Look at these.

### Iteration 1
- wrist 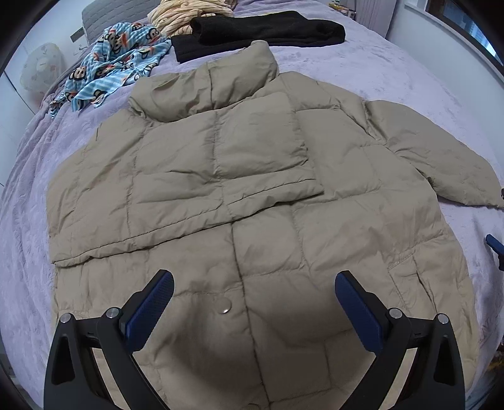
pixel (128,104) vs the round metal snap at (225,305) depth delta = 5.1 inches
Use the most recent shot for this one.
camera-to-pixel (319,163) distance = 7.5 inches

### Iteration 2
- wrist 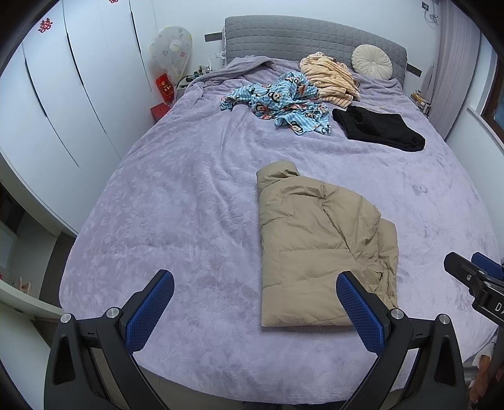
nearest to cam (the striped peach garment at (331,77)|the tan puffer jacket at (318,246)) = the tan puffer jacket
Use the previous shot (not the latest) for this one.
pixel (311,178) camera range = 7.1 inches
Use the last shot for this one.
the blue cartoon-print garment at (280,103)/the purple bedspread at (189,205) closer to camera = the purple bedspread
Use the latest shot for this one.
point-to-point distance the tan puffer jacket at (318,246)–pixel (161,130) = 29.9 inches
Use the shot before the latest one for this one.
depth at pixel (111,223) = 6.4 inches
